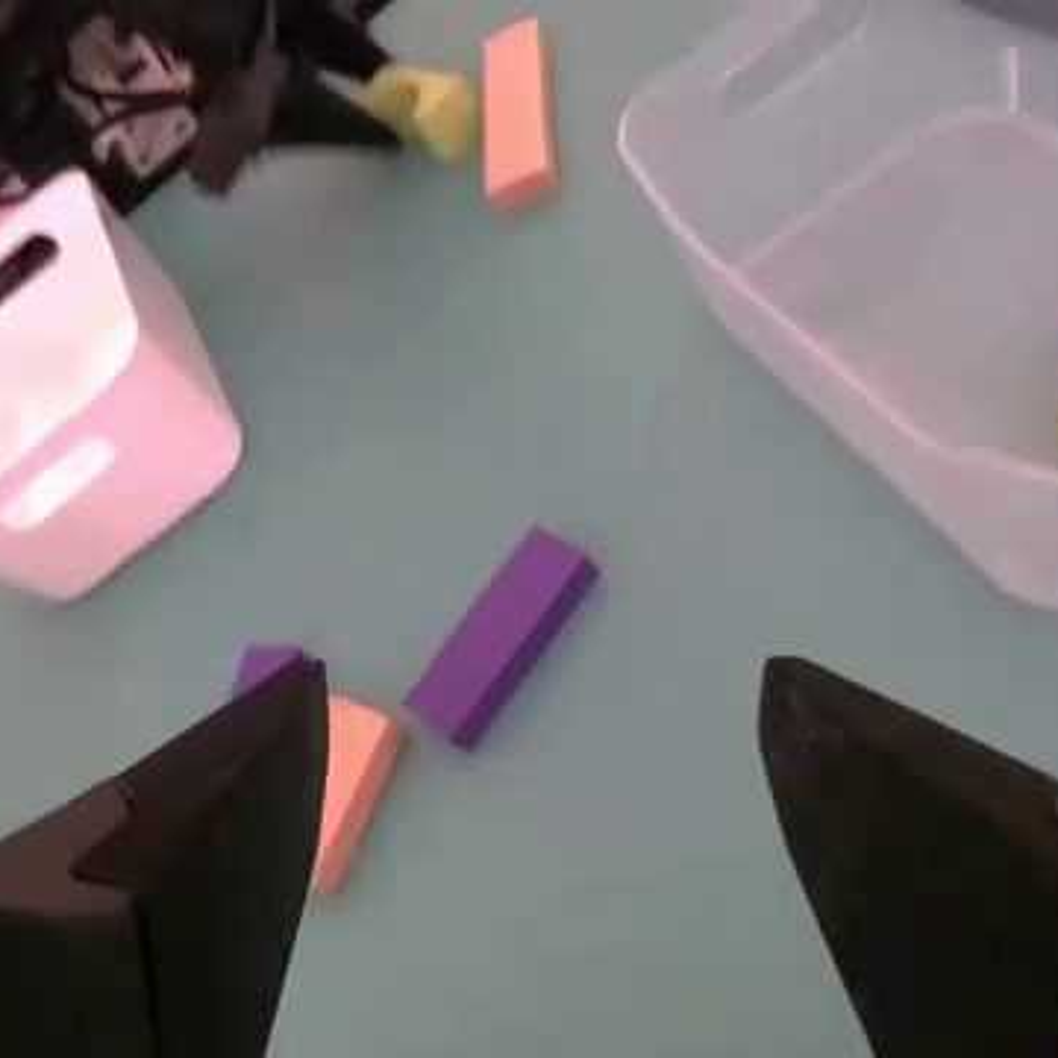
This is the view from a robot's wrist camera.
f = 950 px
Question: Compared to 6 cm, is the purple bar at (x=512, y=621) wider? Reply YES or NO.
Answer: NO

Question: What is the real-world size of the purple bar at (x=512, y=621) at its longest? Tell me briefly.
Answer: From one end to the other, the purple bar at (x=512, y=621) is roughly 7.1 cm.

Question: Could you estimate how far the purple bar at (x=512, y=621) is from the camera? Tell me briefly.
Answer: From the viewpoint of this photo, the purple bar at (x=512, y=621) is 30.0 cm away.

